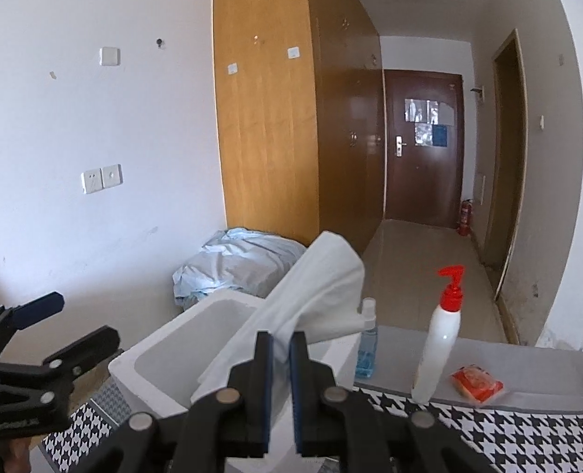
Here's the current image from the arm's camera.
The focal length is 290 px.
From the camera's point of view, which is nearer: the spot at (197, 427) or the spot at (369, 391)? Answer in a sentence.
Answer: Out of the spot at (197, 427) and the spot at (369, 391), closest to the camera is the spot at (197, 427).
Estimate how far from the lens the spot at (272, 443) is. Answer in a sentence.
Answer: The distance from the camera to the spot at (272, 443) is 0.14 meters.
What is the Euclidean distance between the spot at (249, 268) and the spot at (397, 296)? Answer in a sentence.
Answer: Going straight from the spot at (249, 268) to the spot at (397, 296) covers 1.21 meters.
